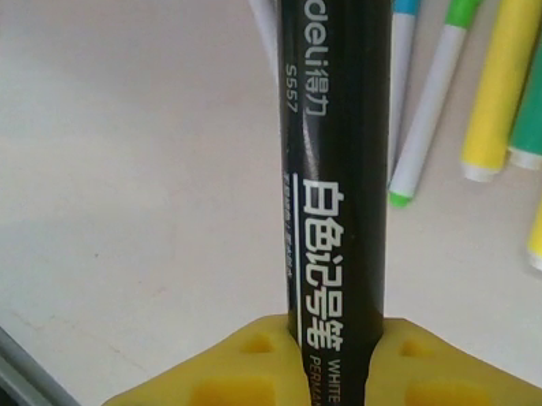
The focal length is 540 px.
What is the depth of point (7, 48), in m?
0.371
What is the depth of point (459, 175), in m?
0.207
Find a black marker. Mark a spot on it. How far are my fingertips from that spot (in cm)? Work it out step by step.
Where the fingertips would meet: at (340, 349), depth ≈ 9.4 cm
Black marker: at (333, 130), depth ≈ 6.6 cm
Forward = object depth - fingertip depth = 6.6 - 9.4 = -2.8 cm
Right of the fingertips ≈ -0.1 cm
Down from the fingertips ≈ -3.7 cm
Straight-line distance = √(forward² + right² + down²) = √((-2.8)² + (-0.1)² + (-3.7)²) = 4.6 cm
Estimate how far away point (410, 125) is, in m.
0.214
